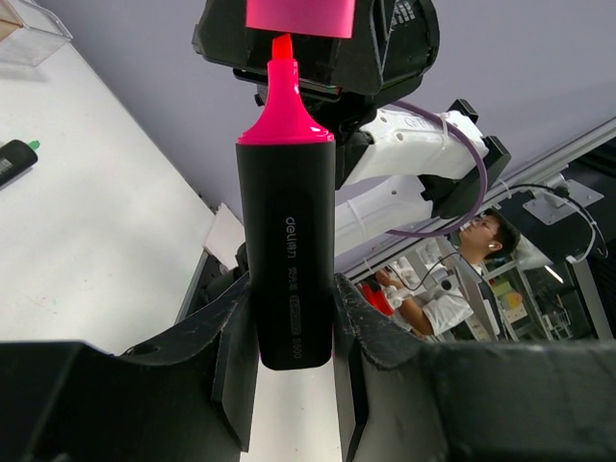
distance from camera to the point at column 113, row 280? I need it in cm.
40.4 cm
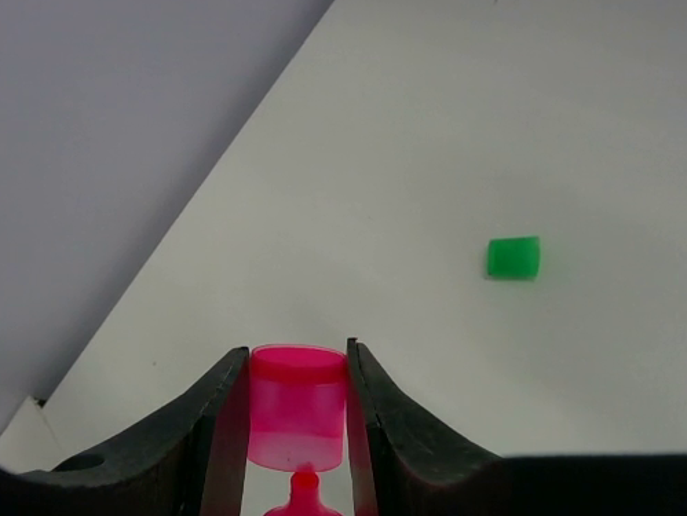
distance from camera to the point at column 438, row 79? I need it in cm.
46.5 cm
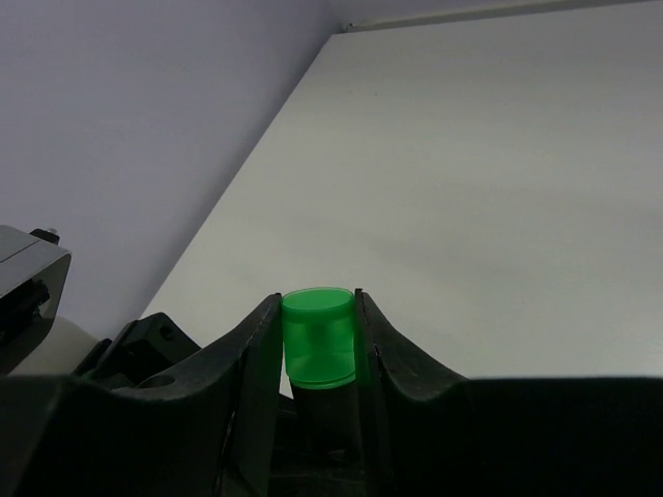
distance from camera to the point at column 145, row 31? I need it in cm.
52.2 cm
